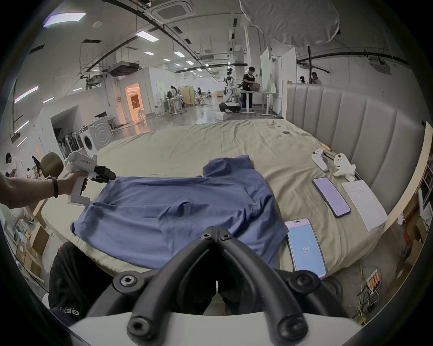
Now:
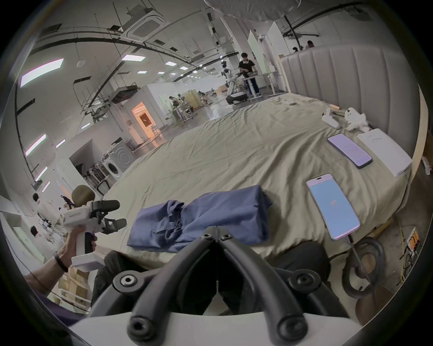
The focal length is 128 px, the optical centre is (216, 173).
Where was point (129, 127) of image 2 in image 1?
[117, 104]
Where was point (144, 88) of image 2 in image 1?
[145, 70]
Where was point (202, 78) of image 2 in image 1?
[203, 78]
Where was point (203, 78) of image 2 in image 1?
[204, 78]
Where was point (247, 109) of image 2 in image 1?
[238, 124]
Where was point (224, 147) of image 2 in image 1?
[206, 158]
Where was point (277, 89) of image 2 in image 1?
[271, 110]
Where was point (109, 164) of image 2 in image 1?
[85, 137]
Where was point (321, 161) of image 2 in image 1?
[302, 203]
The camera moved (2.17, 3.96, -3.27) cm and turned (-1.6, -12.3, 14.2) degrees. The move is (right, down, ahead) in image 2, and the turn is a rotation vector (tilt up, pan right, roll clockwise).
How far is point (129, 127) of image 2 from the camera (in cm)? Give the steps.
Same point in image 1: (117, 104)
Lens distortion: too large to triangulate
Depth by eye ≈ 625.9 cm
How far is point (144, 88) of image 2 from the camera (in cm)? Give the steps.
Same point in image 1: (145, 70)
Lens distortion: too large to triangulate
Depth by eye ≈ 547.4 cm
